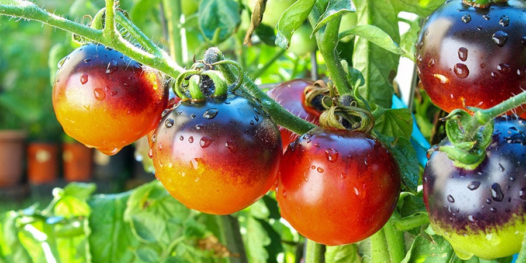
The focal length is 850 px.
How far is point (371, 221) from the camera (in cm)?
37.3
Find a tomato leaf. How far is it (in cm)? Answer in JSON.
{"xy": [404, 159], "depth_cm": 41.8}
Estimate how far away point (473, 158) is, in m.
0.317
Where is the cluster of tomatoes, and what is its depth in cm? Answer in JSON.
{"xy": [230, 146], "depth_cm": 36.1}
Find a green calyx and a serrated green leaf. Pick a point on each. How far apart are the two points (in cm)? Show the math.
Green calyx: pixel (207, 80), depth ≈ 37.5 cm
Serrated green leaf: pixel (374, 37), depth ≈ 38.8 cm
Difference across the image ≈ 7.8 cm
Depth difference = 38.8 - 37.5 = 1.3 cm
Distance = √(difference across the image² + depth difference²) = √(7.8² + 1.3²) = 7.9 cm
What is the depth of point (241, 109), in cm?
36.4
